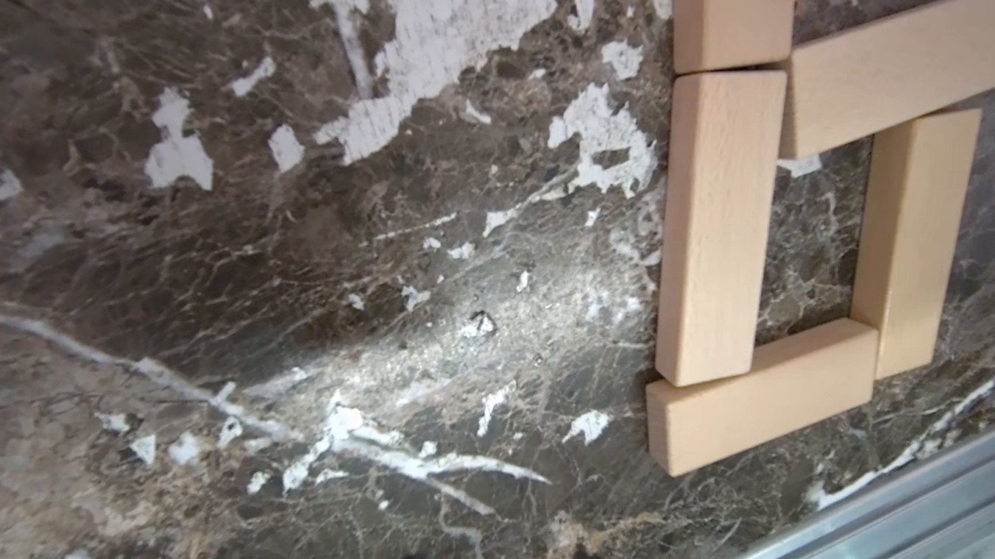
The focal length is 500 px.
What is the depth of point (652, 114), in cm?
14.8
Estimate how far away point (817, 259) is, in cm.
18.5
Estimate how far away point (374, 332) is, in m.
0.144
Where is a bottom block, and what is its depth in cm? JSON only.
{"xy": [809, 379], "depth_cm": 18.2}
